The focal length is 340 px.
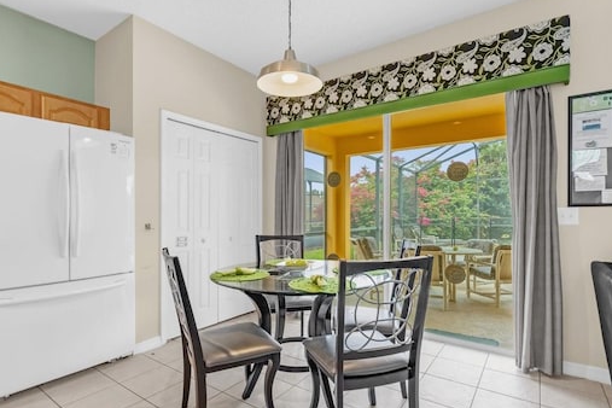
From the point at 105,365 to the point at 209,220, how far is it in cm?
158

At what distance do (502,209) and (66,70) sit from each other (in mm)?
4186

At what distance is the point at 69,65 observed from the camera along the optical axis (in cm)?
324

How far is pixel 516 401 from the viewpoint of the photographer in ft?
7.33

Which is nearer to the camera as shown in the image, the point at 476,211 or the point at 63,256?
the point at 63,256

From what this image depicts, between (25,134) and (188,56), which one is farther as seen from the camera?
(188,56)

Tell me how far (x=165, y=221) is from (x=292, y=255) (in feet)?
4.29

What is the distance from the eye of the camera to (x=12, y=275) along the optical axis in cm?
220

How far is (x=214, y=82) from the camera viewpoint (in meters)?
3.76

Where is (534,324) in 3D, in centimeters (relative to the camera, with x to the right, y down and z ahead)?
(173, 91, 264)

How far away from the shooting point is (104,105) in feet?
10.7

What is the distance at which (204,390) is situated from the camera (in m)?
1.73

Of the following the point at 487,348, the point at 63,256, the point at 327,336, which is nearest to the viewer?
the point at 327,336

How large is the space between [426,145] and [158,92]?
2.63 meters

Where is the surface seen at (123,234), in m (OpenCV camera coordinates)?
(-1.50, 0.25, 2.78)

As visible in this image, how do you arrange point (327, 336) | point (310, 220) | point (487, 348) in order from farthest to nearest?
1. point (310, 220)
2. point (487, 348)
3. point (327, 336)

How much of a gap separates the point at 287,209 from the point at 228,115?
1296mm

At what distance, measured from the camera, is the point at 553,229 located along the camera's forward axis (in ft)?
8.54

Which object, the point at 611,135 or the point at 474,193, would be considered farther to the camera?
the point at 474,193

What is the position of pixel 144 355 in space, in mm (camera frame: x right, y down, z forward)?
(-1393, 1302, 2921)

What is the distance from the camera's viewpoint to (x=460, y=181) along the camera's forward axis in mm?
3217

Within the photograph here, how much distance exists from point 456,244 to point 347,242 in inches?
46.6

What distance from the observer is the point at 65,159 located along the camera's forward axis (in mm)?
2434
